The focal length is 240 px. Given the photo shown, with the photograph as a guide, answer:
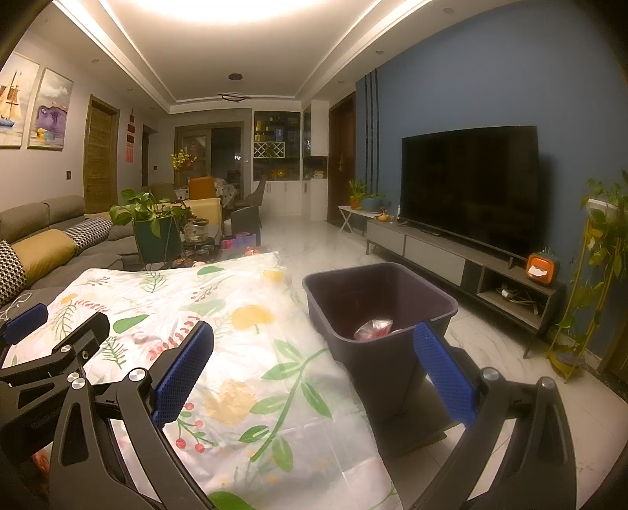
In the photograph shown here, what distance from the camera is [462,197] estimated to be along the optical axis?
150.2 centimetres

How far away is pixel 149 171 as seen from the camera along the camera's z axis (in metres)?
3.969

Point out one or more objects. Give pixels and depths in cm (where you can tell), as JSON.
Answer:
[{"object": "plant stand", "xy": [600, 302]}, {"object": "floral cloth", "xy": [219, 322], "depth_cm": 34.2}]

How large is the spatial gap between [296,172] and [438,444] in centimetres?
496.6

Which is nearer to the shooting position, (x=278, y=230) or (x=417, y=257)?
(x=417, y=257)

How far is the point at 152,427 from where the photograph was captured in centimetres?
4.3

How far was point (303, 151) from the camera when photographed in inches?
178.92

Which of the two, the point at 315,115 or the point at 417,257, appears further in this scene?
the point at 315,115

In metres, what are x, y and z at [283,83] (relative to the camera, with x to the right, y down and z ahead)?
(-0.509, -3.041, 3.395)

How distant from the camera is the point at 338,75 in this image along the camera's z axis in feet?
8.898

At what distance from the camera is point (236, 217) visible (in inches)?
81.53

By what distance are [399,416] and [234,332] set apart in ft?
1.278

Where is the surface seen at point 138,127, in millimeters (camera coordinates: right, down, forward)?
(-3032, -2288, 2953)

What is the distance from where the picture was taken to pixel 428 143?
1726 mm

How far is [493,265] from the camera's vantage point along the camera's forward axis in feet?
3.639

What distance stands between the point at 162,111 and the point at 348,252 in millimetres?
4305

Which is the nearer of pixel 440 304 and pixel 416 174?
pixel 440 304

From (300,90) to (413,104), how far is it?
2.762 m
